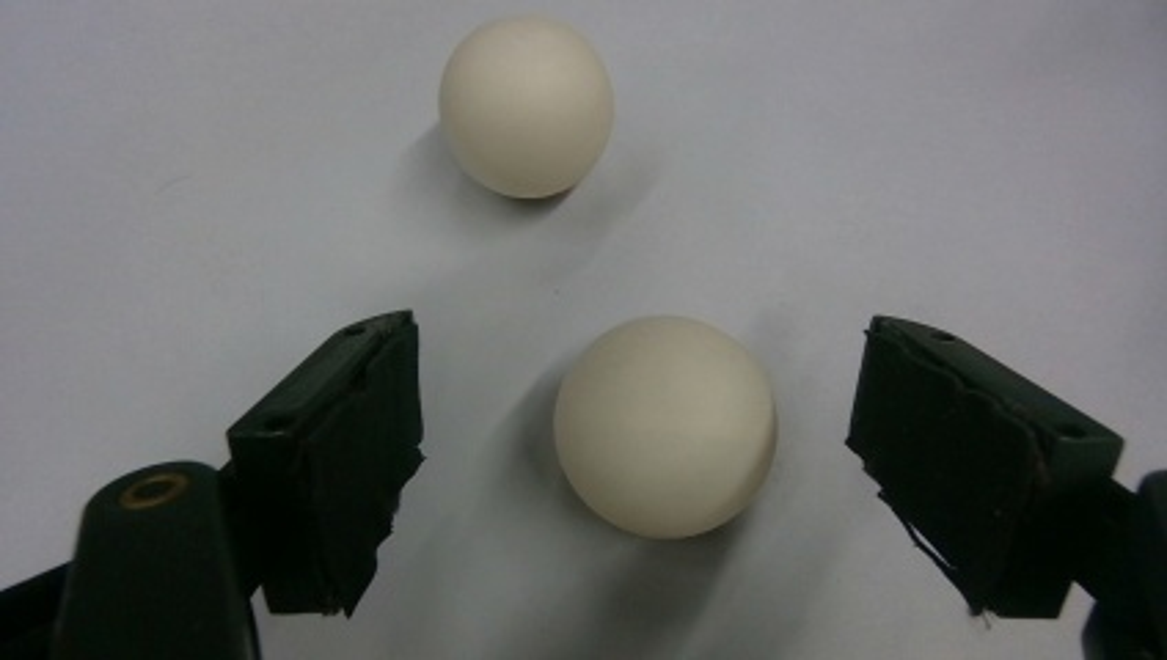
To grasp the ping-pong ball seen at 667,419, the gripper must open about 4 centimetres.
